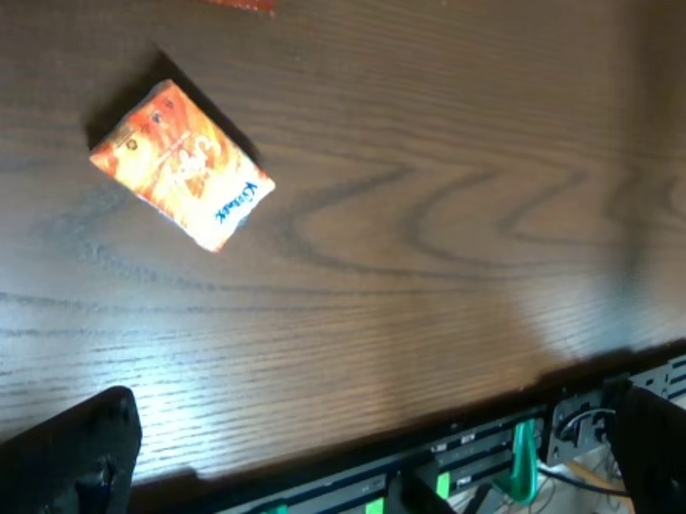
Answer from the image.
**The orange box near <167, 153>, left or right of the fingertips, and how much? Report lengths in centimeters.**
Roughly 9.6 cm to the left for the orange box near <167, 153>.

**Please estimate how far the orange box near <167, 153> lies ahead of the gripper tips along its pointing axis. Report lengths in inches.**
Roughly 6.1 in.

